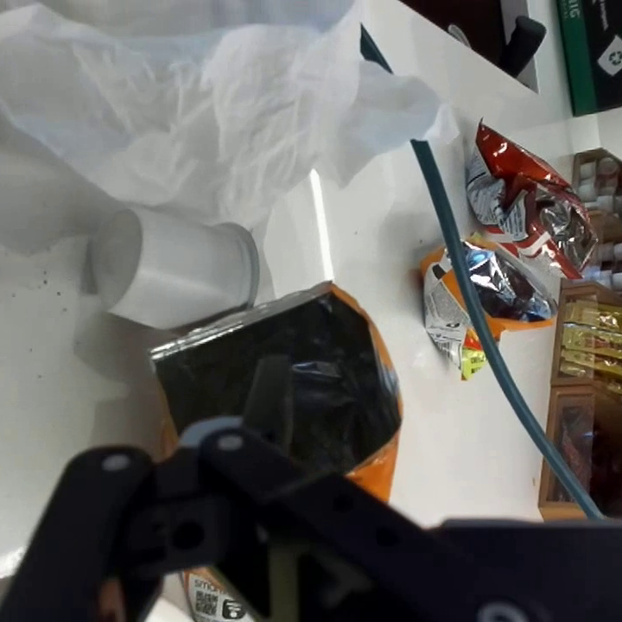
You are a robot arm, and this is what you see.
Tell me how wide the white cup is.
4.0 centimeters
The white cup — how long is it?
6.0 centimeters
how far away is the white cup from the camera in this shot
21.3 centimeters
